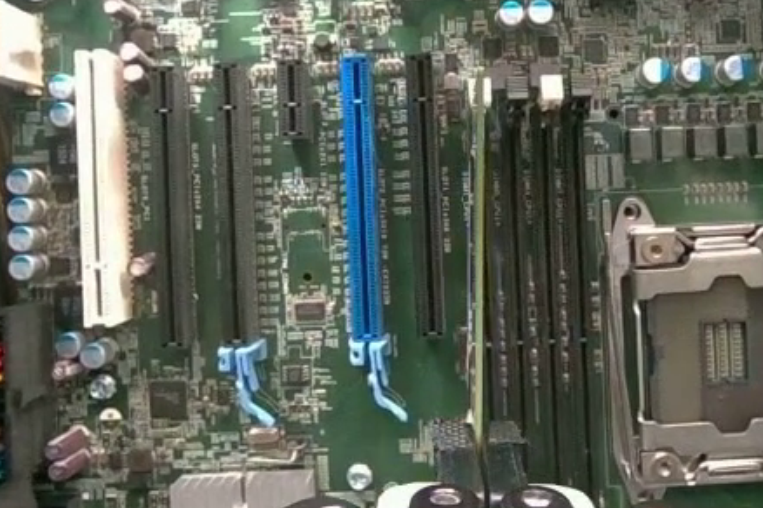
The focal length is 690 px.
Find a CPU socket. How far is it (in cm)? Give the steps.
Position in the image: (729, 362)
Edge pixels: (725, 225), (733, 483)
Size in pixels = sqrt((733 - 725)^2 + (483 - 225)^2) = 258 px
Real size ≈ 8.3 cm
Distance = focal length * real size / size in pixels = 690 * 8.3 / 258 = 22.2 cm
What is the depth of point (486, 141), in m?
0.223
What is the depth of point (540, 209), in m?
0.224
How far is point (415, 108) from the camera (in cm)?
21.8
